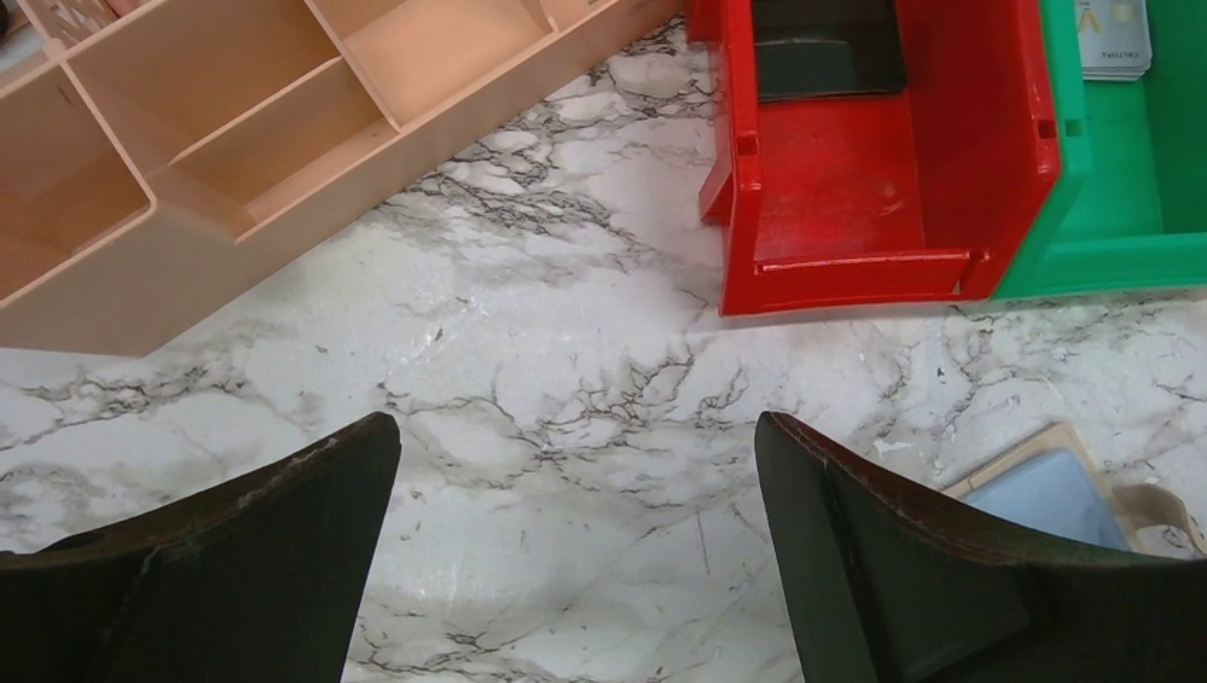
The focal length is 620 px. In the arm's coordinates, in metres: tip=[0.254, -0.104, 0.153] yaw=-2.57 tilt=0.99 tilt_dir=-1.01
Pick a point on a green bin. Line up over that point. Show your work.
Green bin: pixel (1150, 212)
Going straight down, the gripper lands at: (581, 424)
Offset right in the picture ≈ 0.283 m
Offset up in the picture ≈ 0.105 m
Picture right, in the arm's axes = (cos(yaw), sin(yaw)) = (cos(-2.57), sin(-2.57)) = (-0.841, -0.541)
Picture up, in the arm's axes = (-sin(yaw), cos(yaw)) = (0.541, -0.841)
Move = offset right * picture right + offset up * picture up = 0.283 * (-0.841, -0.541) + 0.105 * (0.541, -0.841) = (-0.181, -0.241) m
New position = tip + move = (0.254, -0.104) + (-0.181, -0.241) = (0.073, -0.345) m
Length of the move = sqrt((-0.181)^2 + (-0.241)^2) = 0.301 m
Lined up before the move (within 0.02 m)? 0.301 >= 0.02, so no
